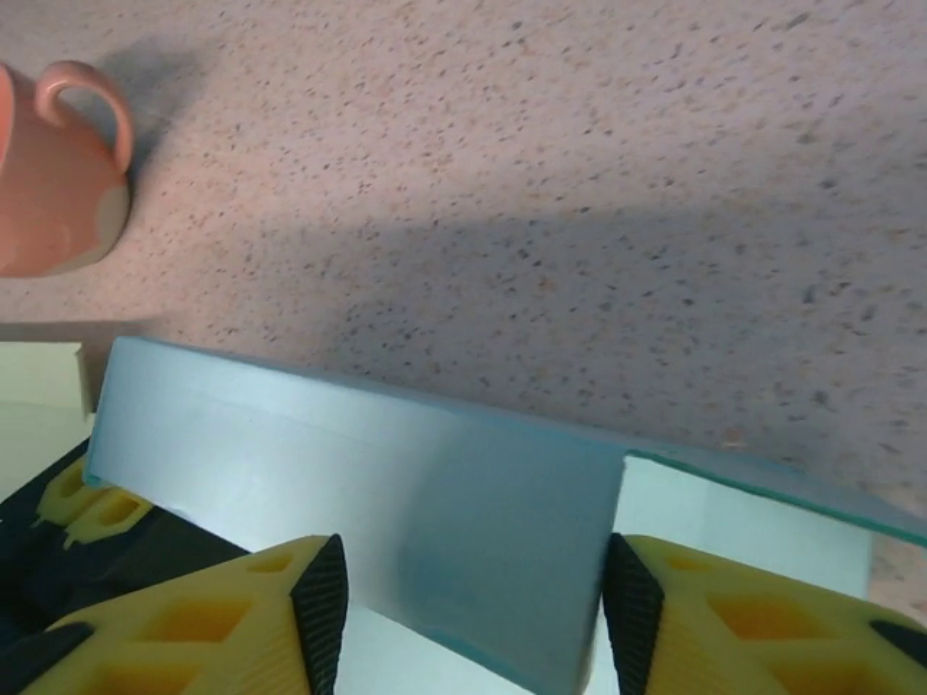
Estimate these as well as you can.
Is the gripper to the left of the cup near 63,177 in the image?
Nope.

What is the remaining forward travel for the fingers to reach the cup near 63,177?
242 mm in the pointing direction.

To have my jaws aim straight at the cup near 63,177, which way in my camera view: up or down?
In the picture, up.

